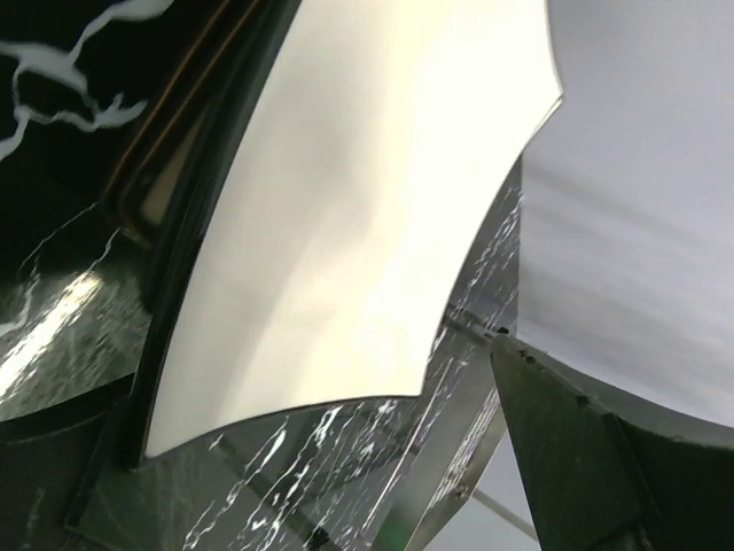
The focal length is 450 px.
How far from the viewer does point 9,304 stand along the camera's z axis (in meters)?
0.129

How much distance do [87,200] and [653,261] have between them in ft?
1.601

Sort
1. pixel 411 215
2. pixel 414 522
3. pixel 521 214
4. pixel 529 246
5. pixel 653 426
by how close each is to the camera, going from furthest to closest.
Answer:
pixel 529 246, pixel 521 214, pixel 414 522, pixel 411 215, pixel 653 426

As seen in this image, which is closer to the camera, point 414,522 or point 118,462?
point 118,462

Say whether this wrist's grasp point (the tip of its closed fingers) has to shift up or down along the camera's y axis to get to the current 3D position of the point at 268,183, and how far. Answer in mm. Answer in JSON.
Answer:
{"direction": "up", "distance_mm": 44}

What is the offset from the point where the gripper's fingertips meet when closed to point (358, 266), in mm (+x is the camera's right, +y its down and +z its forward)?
(-2, -24, 17)

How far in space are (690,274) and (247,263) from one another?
46.6 centimetres

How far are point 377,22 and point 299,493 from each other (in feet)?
1.139

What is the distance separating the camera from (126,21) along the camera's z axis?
12.2 cm

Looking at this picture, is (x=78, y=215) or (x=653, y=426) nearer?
(x=653, y=426)

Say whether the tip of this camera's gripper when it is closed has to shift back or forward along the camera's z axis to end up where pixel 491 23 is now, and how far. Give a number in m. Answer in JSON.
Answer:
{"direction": "forward", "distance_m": 0.028}

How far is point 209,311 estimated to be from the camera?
0.109 m

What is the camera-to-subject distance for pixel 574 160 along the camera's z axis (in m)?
0.405

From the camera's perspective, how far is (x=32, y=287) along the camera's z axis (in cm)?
13.2

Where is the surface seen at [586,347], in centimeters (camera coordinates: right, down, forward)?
(35.9, 11.1, 73.2)

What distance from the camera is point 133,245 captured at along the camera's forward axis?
0.500ft

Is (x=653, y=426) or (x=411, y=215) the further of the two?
(x=411, y=215)

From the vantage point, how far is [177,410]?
0.325 ft

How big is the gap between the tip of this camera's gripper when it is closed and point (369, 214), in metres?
0.044

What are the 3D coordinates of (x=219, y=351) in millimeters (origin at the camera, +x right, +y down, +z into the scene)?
(-39, 19, 117)

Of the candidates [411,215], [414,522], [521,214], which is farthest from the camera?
[521,214]

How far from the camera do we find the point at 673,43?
0.892 ft

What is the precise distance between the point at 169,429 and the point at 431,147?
13.7 cm

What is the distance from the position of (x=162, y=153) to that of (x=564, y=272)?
1.824 ft

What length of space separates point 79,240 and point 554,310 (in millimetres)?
674

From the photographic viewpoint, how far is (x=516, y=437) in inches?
4.59

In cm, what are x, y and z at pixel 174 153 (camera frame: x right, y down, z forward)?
(-5.0, -3.2, 11.4)
